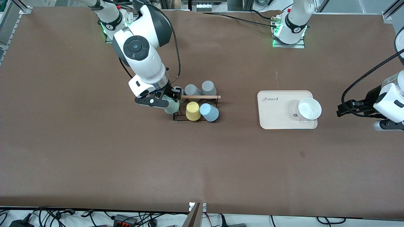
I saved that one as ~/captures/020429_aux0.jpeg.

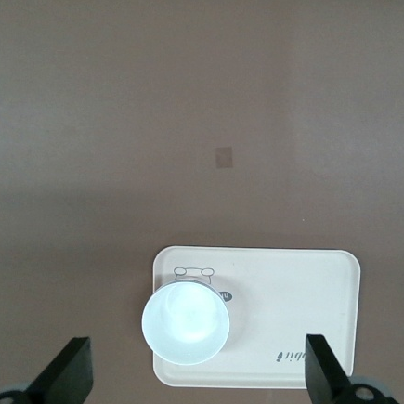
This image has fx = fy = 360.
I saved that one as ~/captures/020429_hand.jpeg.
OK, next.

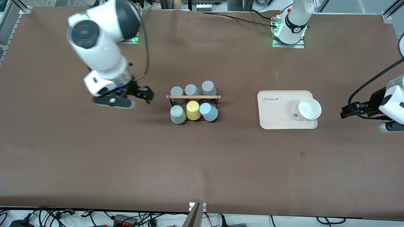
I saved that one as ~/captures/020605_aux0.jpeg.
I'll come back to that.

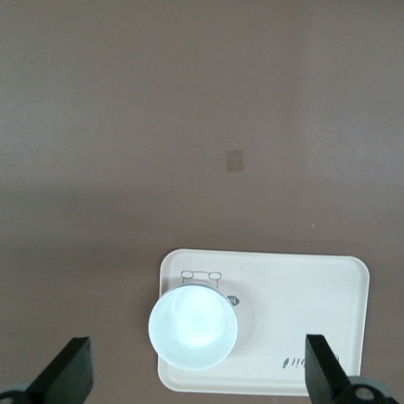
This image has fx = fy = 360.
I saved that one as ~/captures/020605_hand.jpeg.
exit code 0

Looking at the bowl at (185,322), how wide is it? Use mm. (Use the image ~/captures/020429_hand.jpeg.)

Roughly 117 millimeters

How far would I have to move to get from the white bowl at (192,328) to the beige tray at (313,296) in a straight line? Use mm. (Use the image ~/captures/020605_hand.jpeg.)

Roughly 184 millimeters

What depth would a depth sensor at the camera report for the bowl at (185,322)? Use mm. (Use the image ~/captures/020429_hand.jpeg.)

Roughly 528 millimeters

